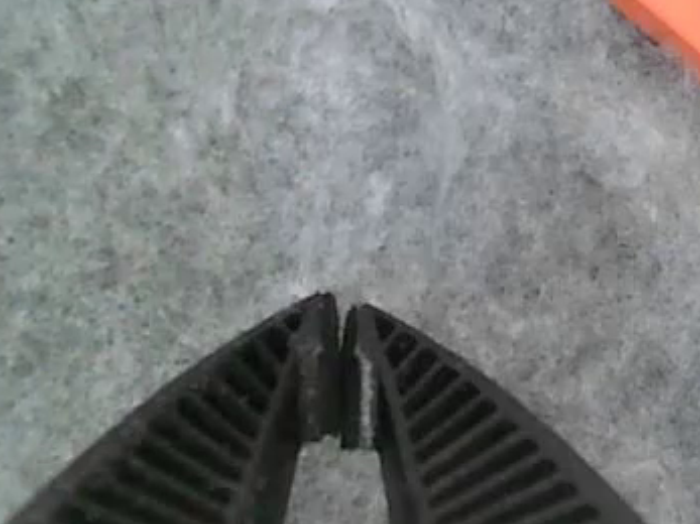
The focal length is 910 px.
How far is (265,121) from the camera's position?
13.9 cm

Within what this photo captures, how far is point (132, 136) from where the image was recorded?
13.3 cm

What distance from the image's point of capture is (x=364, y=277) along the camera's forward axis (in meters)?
0.15

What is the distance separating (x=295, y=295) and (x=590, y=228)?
55 mm

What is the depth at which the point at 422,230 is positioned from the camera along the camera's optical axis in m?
0.15

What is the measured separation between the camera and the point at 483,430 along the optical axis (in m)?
0.10

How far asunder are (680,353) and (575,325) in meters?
0.02

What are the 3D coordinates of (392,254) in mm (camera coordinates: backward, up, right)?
(-147, 1, 7)

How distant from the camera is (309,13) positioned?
14.1 centimetres

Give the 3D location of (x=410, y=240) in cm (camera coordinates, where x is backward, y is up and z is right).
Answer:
(-14.8, 0.3, 1.0)

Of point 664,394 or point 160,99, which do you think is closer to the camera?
point 160,99

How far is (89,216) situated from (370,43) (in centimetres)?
5.1

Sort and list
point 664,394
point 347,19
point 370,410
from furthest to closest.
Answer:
point 664,394
point 347,19
point 370,410

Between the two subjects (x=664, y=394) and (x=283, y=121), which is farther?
(x=664, y=394)

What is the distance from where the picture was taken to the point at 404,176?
0.15 metres

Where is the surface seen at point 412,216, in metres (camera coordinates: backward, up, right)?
(-0.148, 0.007, 0.010)

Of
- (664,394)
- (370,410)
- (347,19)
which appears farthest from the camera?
(664,394)

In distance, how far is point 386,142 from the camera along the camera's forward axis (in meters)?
0.15

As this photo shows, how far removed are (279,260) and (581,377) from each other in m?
0.06

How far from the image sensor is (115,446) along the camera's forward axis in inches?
3.95

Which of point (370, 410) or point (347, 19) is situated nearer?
point (370, 410)

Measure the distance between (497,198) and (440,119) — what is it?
17mm
